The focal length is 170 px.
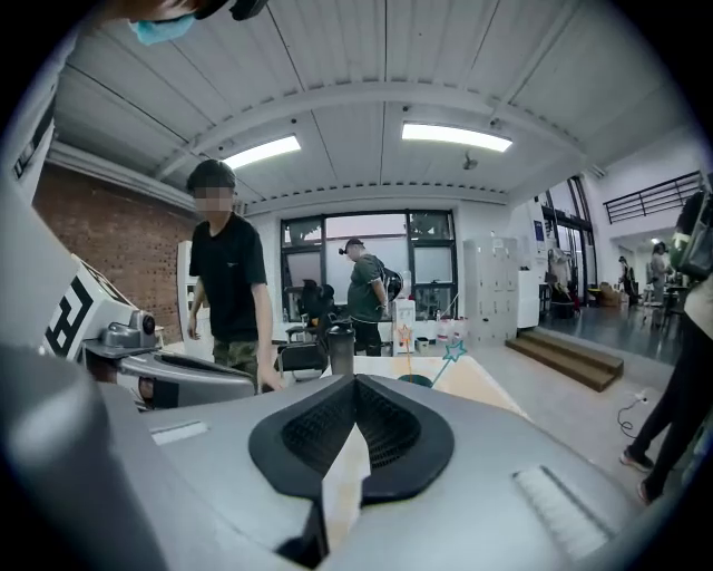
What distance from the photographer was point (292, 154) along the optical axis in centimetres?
183.6

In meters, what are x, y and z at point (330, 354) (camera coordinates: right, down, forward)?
(-0.082, 0.206, 0.516)

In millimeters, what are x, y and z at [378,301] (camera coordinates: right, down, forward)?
(231, 126, 1738)

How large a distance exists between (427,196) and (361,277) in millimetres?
2189

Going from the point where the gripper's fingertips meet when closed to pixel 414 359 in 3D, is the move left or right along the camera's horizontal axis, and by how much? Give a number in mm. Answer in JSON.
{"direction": "right", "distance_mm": 260}

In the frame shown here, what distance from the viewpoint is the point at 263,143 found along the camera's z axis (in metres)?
1.240

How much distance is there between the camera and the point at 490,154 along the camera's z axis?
1626mm

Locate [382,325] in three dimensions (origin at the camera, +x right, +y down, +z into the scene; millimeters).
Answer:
(456, 607, 2829)

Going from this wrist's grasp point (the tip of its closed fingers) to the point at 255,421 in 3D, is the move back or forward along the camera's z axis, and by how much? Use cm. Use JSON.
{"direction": "back", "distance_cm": 6.2}

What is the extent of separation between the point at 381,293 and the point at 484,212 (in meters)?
2.872

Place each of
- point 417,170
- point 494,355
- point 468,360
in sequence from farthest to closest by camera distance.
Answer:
point 417,170
point 494,355
point 468,360

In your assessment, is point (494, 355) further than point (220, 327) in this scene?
Yes

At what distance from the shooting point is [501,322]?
2.227 meters

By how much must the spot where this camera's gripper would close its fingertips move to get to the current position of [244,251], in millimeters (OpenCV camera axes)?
(-423, -200, 470)

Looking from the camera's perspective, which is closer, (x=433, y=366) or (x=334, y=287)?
(x=433, y=366)

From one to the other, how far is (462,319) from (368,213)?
2652 mm

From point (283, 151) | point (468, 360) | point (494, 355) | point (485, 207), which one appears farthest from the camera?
point (485, 207)

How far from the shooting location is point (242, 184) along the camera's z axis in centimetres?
229.0

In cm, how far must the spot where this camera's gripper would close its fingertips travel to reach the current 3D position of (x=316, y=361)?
153.1

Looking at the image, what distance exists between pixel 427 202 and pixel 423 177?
497mm

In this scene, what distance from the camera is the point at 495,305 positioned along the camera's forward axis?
2.243 meters

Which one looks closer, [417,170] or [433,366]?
[433,366]

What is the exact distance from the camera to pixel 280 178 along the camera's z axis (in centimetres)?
235.0

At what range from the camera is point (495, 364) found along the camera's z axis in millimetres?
1748

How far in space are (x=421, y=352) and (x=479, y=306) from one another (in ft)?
3.841

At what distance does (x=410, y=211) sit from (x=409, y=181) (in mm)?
652

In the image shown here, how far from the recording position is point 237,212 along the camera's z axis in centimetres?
289.3
